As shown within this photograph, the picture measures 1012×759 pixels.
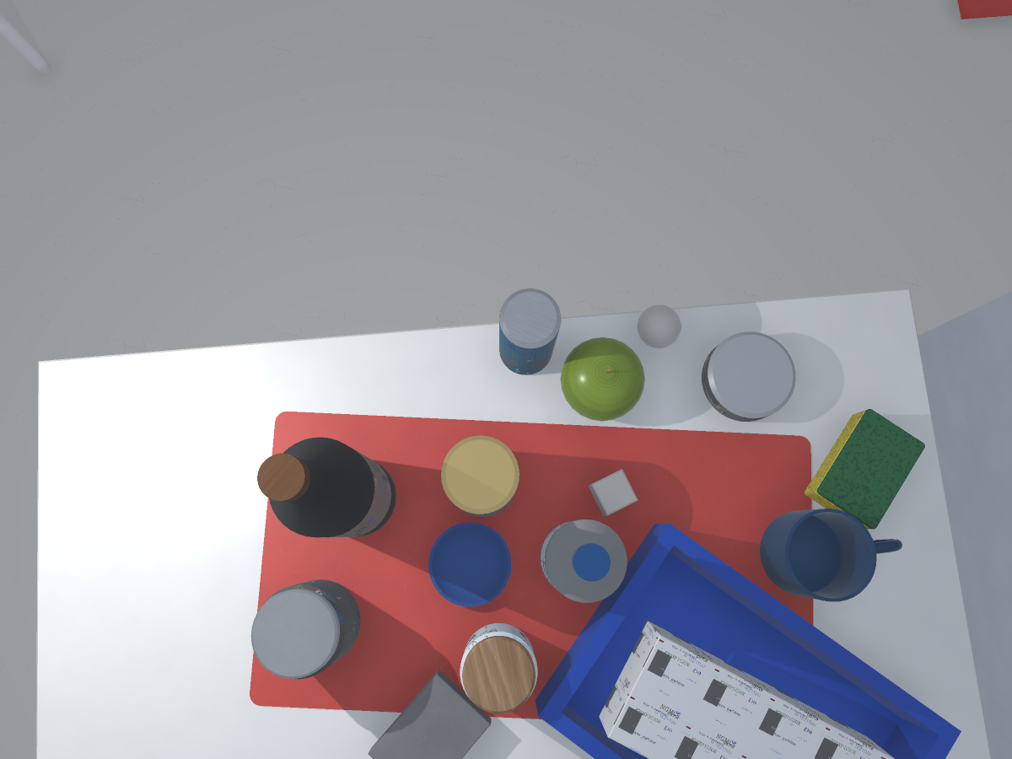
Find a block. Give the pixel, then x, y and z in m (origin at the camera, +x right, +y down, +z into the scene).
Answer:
(612,492), at (0.100, 0.106, 0.819)

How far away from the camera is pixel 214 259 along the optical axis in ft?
6.092

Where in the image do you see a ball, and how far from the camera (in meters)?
[659, 326], 0.839 meters

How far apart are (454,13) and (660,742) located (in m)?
1.693

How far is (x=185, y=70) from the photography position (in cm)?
193.2

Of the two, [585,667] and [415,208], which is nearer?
[585,667]

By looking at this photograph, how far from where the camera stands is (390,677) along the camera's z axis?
2.689 feet

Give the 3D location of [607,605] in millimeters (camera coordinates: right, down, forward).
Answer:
(91, 204, 786)

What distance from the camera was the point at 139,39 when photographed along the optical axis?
194.4 centimetres

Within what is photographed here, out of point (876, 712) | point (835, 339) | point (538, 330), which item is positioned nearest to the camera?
point (538, 330)

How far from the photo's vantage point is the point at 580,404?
0.812 metres

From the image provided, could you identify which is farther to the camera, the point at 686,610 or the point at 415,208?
the point at 415,208

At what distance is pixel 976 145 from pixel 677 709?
1.689 metres

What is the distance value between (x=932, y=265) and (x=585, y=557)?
1.496 meters

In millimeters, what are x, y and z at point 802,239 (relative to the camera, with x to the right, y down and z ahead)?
(636, -301, 1875)

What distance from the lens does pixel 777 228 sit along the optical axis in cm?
187.9

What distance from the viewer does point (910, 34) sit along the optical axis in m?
1.962

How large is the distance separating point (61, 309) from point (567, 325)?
1.381m

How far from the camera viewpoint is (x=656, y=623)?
827 millimetres
